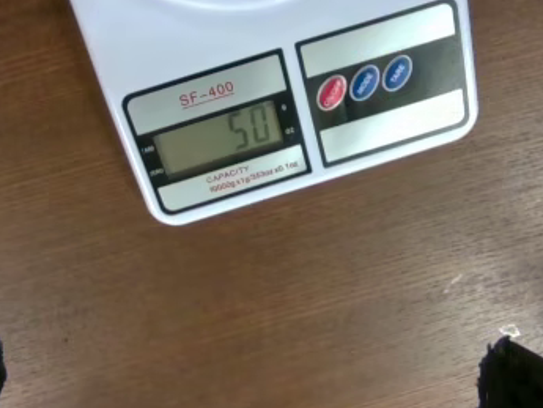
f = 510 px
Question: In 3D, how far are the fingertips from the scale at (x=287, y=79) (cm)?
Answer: 14.0 centimetres

